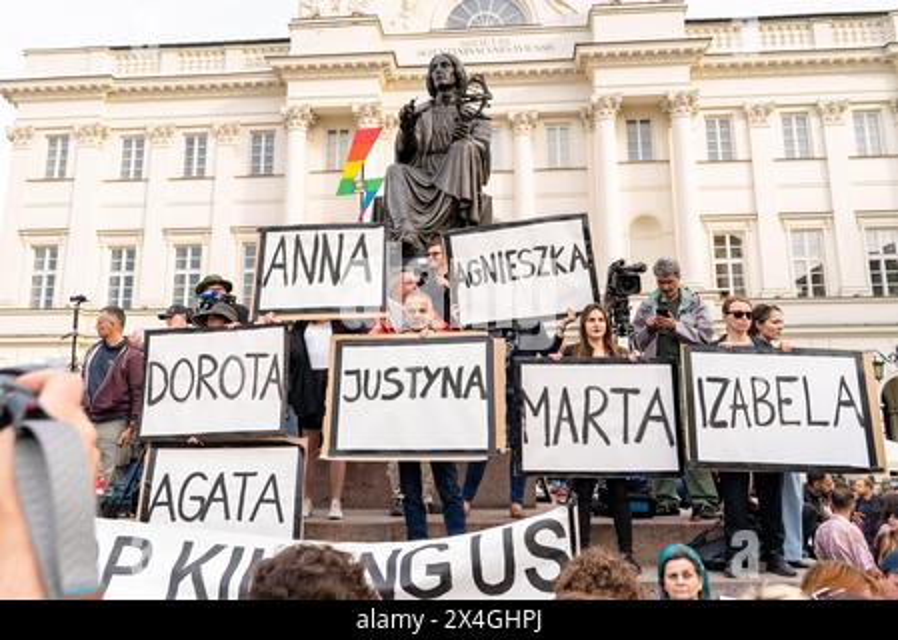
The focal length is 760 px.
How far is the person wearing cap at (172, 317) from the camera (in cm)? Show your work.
Edge pixels: (157, 316), (191, 316)
Real size ≈ 29.9 cm
Apparent size = 191 - 157 = 34 px
Depth = focal length * real size / apparent size = 760 * 29.9 / 34 = 668.4 cm
